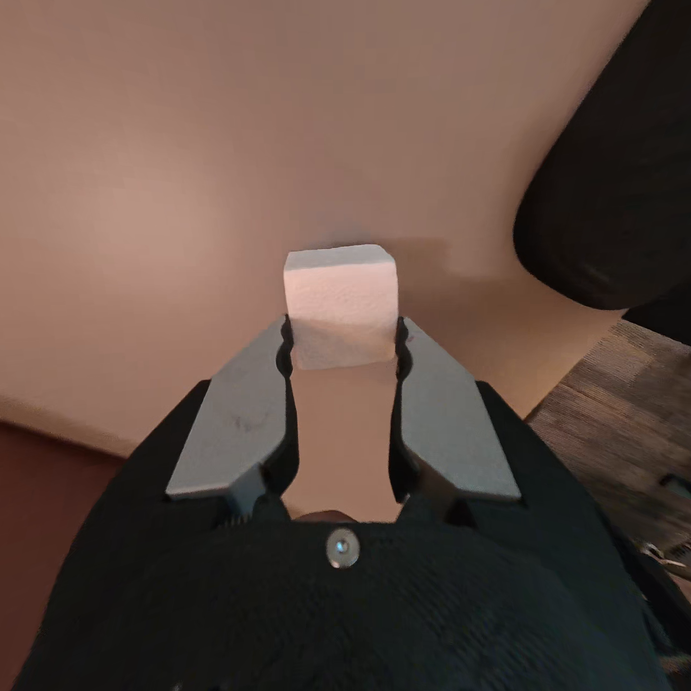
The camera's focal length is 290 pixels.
- Work out how far the surface at [689, 418] is from the camera's viewpoint.
- 129.9 cm
- Does the camera see the surface at [293, 379] from a shorter distance than the surface at [680, 506]?
- Yes
- How far from the camera would you say the surface at [603, 77] is?
- 15.5 cm
- Give me the depth of the surface at [310, 403].
- 25.1 cm
- How much extra depth does the surface at [665, 579] have over the surface at [108, 492]?
- 79.1 cm
- What is the direct line distance between the surface at [293, 379] and the surface at [680, 506]?
- 240.9 cm
- Distance between the surface at [689, 418] and the surface at [603, 77] please
- 187.1 cm
